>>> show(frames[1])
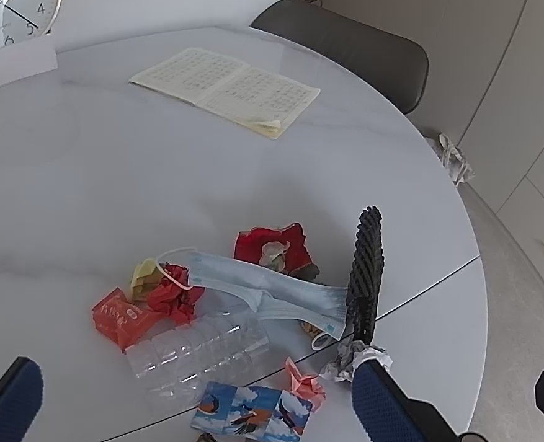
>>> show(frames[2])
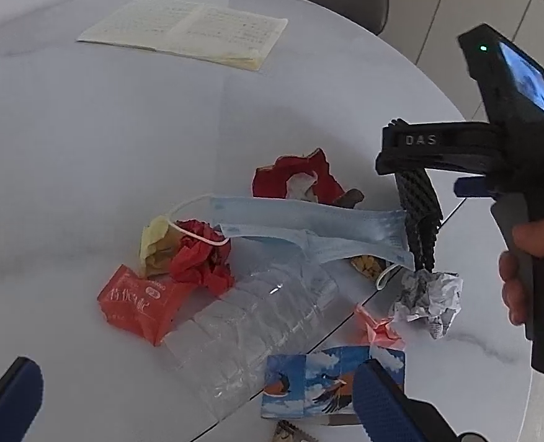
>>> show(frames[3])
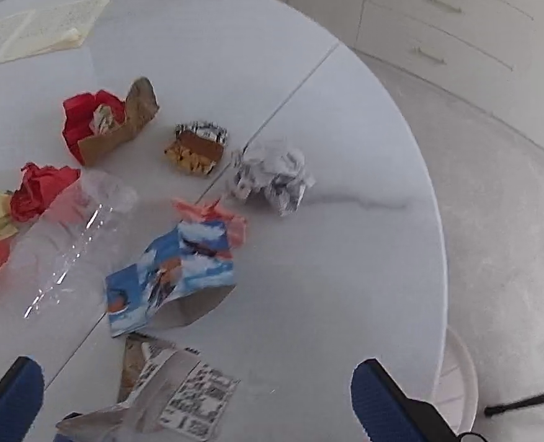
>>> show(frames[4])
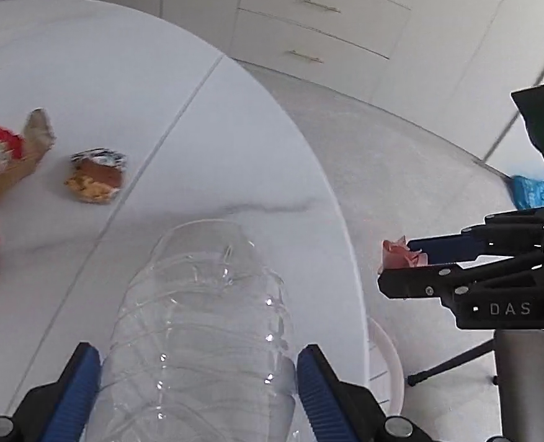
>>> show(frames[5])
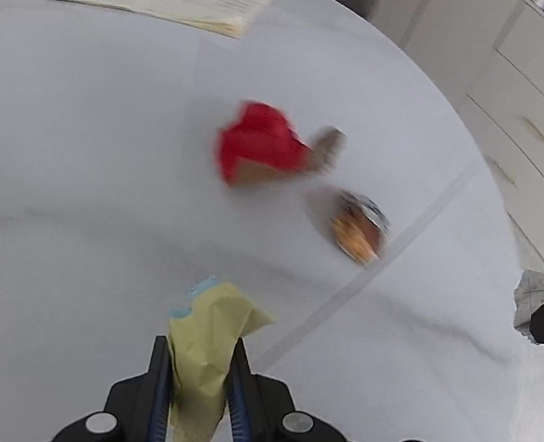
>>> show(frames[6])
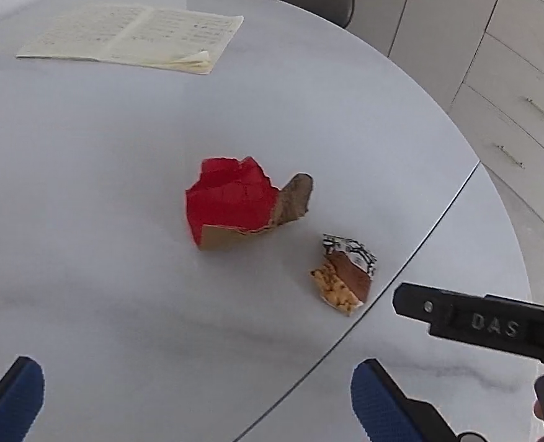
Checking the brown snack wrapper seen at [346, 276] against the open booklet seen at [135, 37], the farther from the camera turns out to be the open booklet.
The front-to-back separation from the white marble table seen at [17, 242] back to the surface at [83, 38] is 8.6 in.
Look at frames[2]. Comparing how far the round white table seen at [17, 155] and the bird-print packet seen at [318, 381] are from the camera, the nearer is the bird-print packet.
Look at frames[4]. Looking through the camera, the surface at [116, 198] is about 12.2 in away.
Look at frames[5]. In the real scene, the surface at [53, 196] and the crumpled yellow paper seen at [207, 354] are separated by 8.6 in, point to point.
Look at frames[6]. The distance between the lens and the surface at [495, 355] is 11.1 in.
